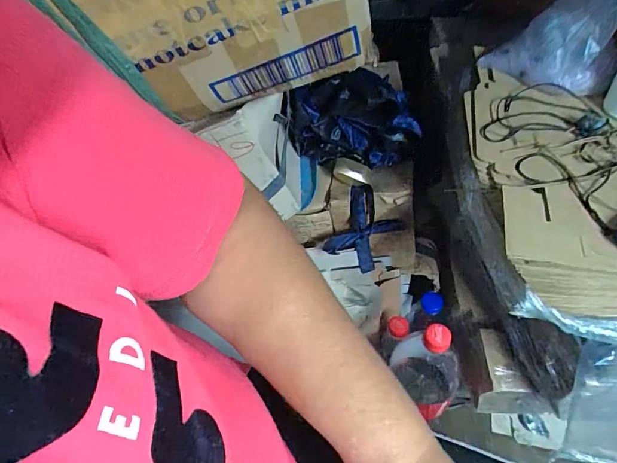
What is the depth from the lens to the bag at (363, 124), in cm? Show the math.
Edge pixels: (287, 126), (420, 126)
Real size across the line of sight ~ 17.2 cm
Apparent size = 420 - 287 = 133 px
Focal length ~ 410 px
Depth = focal length * real size / apparent size = 410 * 17.2 / 133 = 53.0 cm
